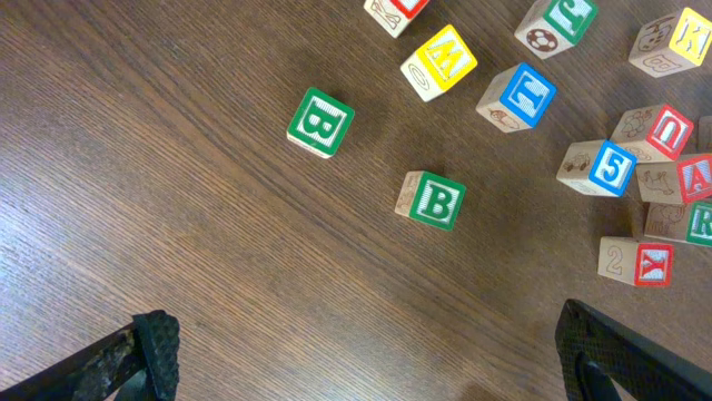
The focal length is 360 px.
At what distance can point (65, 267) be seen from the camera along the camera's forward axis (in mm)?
215

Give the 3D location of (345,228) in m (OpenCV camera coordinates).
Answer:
(-0.008, 0.019, 0.243)

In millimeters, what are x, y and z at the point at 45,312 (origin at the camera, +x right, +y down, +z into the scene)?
(-187, 67, 215)

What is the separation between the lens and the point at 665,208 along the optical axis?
26.9cm

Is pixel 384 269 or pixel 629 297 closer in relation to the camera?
pixel 384 269

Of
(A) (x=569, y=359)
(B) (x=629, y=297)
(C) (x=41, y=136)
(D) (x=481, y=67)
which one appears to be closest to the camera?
(A) (x=569, y=359)

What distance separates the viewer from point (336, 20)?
0.234 metres

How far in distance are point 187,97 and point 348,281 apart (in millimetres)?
156

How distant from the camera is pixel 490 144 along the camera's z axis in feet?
0.844

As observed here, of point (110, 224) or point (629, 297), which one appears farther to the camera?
point (629, 297)

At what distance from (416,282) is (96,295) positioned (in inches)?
8.06

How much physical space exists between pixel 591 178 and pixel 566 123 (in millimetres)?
51

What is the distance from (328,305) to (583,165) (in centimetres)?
19.9

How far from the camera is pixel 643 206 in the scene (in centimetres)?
28.3

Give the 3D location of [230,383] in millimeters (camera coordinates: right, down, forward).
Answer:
(-83, 120, 236)

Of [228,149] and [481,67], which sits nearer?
[228,149]

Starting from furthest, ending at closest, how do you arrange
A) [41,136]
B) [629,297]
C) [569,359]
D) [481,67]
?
1. [629,297]
2. [481,67]
3. [41,136]
4. [569,359]

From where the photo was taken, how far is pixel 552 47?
242 millimetres

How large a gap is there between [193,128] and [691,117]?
374 mm

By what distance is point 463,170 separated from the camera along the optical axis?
0.255 m

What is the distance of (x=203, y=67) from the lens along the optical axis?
0.222 meters

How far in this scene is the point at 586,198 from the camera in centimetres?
27.3

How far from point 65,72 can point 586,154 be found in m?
0.335
